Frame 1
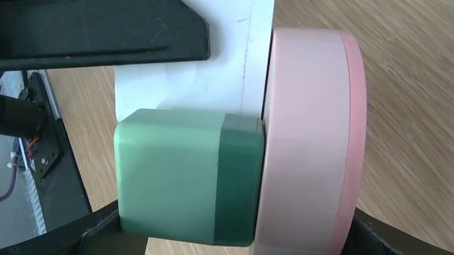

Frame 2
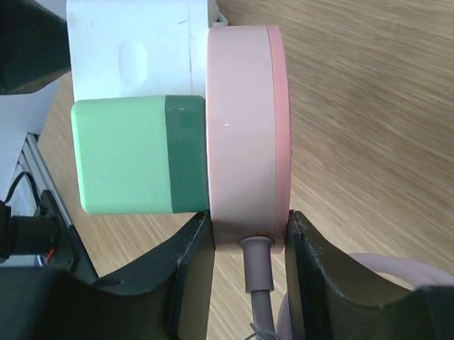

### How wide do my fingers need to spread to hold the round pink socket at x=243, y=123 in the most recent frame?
2.7 cm.

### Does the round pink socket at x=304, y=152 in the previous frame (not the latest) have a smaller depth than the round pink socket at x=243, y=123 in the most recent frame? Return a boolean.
True

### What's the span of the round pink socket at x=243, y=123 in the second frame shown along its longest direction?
7.6 cm.

